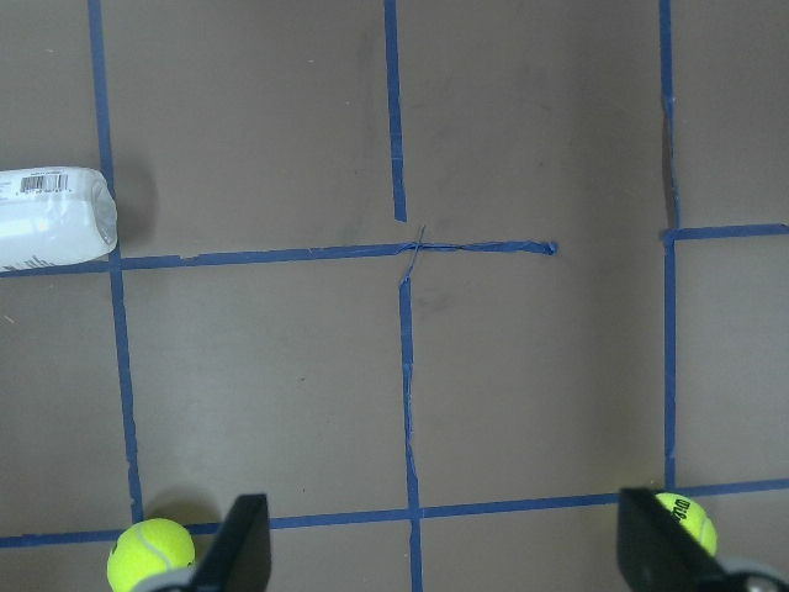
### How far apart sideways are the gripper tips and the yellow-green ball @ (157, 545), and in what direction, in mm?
206 mm to the left

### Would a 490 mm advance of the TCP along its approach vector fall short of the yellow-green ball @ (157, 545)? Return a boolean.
False

